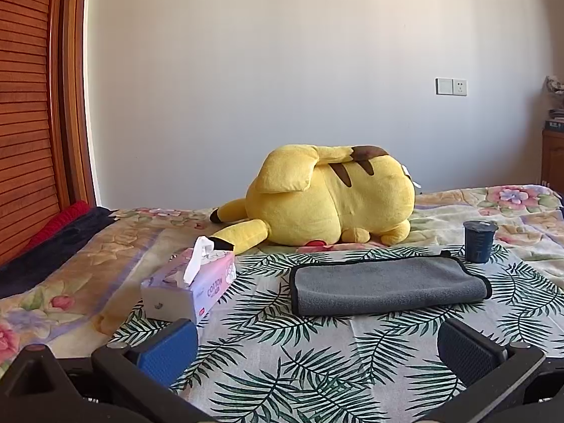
- Would a ruler show the large yellow plush toy as wider than 400 millimeters?
= No.
- What size is the large yellow plush toy along its longest edge? (Unit: mm) Number only.
= 445
- For the grey towel and the large yellow plush toy, which is farther from the camera?
= large yellow plush toy
